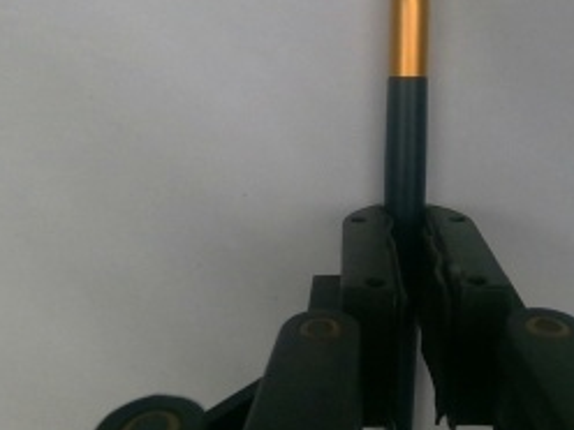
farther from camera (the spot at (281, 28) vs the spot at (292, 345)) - The spot at (281, 28)
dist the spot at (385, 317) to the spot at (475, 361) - 15 mm
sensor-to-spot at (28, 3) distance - 108 mm
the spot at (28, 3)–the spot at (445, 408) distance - 109 mm
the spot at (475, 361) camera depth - 69 mm
